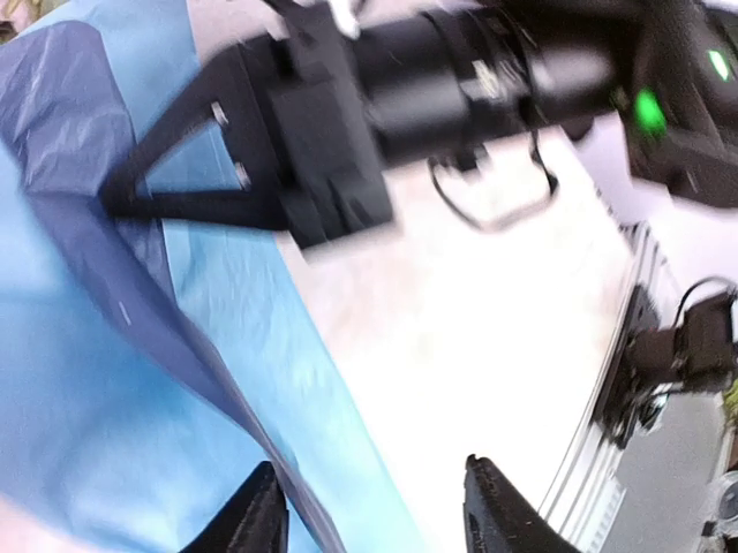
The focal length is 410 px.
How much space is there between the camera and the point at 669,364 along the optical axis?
0.31 meters

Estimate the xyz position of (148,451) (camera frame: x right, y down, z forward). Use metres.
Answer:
(-0.108, 0.085, 0.166)

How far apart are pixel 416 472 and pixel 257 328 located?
0.13 m

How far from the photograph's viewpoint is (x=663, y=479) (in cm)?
38.3

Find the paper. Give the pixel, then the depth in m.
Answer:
(92, 403), 0.157 m

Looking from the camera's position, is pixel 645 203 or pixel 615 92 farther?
pixel 645 203

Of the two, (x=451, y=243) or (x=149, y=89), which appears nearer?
(x=149, y=89)

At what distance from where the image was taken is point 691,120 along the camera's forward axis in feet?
0.30

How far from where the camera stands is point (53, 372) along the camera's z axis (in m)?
0.15

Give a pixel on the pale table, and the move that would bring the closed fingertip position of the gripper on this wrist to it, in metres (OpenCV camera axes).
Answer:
(461, 346), offset (0.062, -0.003, 0.181)

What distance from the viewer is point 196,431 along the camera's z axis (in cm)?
18.1

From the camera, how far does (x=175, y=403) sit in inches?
7.07

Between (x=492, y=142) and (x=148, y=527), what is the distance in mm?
228

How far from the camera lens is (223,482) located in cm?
18.1

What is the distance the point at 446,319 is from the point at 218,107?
0.21m

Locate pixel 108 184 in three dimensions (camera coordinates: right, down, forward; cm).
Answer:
(-10.1, -3.6, 13.2)

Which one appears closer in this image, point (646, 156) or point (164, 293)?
point (646, 156)

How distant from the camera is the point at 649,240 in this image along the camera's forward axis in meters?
0.48

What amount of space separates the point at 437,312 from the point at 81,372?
0.22 meters
